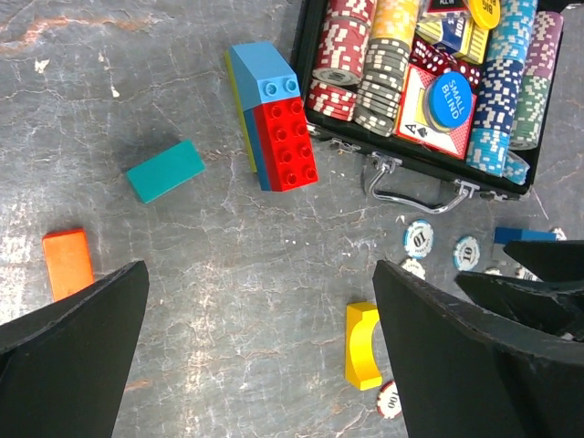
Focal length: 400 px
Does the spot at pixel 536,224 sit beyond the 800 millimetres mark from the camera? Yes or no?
no
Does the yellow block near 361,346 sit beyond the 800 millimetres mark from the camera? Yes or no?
no
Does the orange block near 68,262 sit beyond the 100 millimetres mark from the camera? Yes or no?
yes
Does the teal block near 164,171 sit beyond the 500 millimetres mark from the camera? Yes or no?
no
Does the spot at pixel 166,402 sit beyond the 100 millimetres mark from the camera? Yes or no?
yes
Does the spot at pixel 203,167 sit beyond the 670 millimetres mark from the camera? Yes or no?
no
